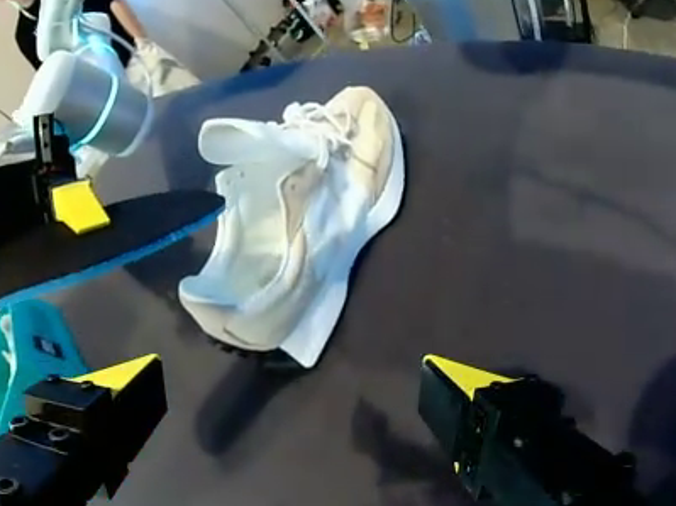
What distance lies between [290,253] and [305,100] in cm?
32.7

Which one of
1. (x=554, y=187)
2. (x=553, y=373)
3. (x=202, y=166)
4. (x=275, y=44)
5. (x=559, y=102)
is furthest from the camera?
(x=275, y=44)

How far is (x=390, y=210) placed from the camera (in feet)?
1.04

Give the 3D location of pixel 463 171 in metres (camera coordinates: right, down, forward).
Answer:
(0.118, -0.073, 0.314)

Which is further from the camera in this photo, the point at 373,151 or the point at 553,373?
the point at 373,151

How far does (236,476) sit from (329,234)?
0.776ft

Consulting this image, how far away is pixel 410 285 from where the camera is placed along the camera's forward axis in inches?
11.48

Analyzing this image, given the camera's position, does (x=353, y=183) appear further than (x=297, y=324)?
Yes

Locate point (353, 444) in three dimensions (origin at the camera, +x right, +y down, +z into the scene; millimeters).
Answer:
(15, 148, 250)

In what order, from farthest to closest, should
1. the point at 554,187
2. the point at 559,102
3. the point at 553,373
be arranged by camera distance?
the point at 559,102 > the point at 554,187 > the point at 553,373

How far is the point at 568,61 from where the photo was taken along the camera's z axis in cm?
29.7

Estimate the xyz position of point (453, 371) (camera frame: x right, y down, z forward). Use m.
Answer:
(0.036, 0.037, 0.103)

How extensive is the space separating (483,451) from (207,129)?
0.806 ft

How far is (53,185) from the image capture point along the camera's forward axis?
0.17m

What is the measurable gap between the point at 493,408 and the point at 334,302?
0.742 feet

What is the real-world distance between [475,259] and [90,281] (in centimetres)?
67.2

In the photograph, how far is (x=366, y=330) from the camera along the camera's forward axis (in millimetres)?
292

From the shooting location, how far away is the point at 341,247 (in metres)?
0.29

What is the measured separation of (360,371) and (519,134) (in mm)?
258

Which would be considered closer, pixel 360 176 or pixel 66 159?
pixel 66 159

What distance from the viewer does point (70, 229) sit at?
0.16 meters

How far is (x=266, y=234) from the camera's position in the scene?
12.54 inches

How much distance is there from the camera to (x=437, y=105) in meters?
0.36
